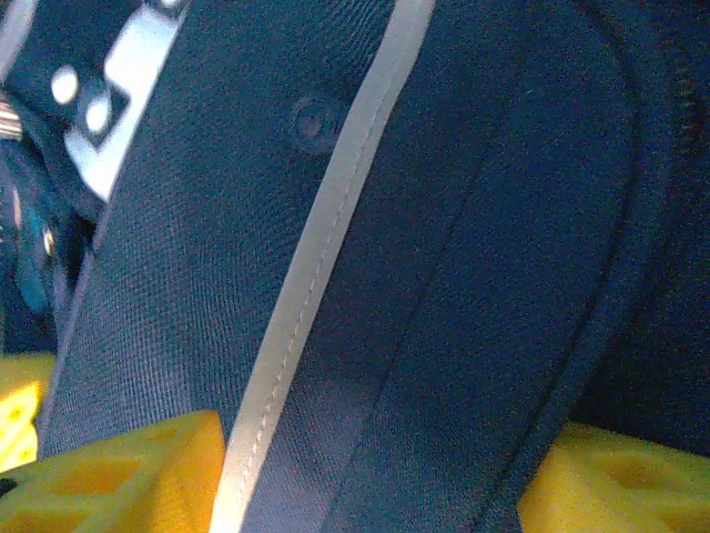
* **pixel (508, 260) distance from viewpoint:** 7.6 centimeters
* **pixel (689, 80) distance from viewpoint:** 6.8 centimeters
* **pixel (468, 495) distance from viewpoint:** 7.8 centimeters
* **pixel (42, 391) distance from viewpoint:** 23.1 centimeters
